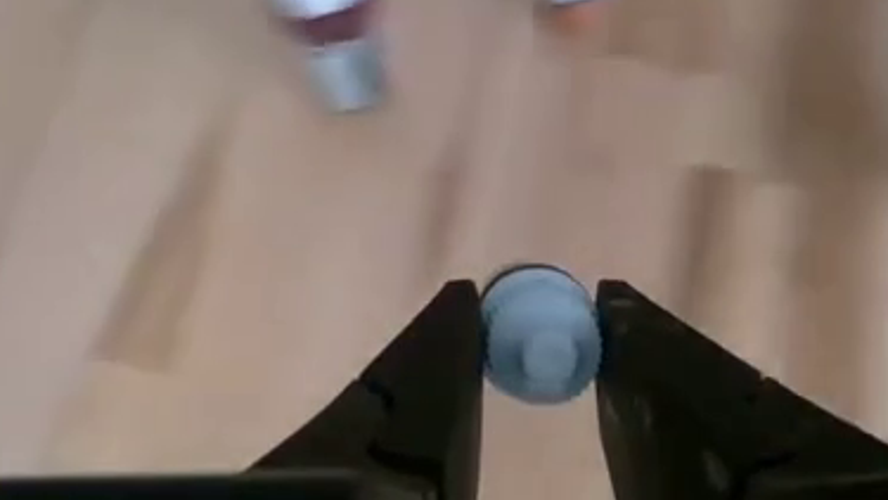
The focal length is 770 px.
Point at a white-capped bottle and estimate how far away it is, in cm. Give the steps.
Pixel: (538, 332)
Endpoints: (541, 264), (541, 404)
Span in the image = 404 - 264 = 140 px
Physical span ≈ 1.9 cm
Depth = focal length × physical span / span in the image = 770 × 1.9 / 140 = 10.4 cm
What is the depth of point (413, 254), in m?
0.31
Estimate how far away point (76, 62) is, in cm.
33.2
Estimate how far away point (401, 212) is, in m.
0.32
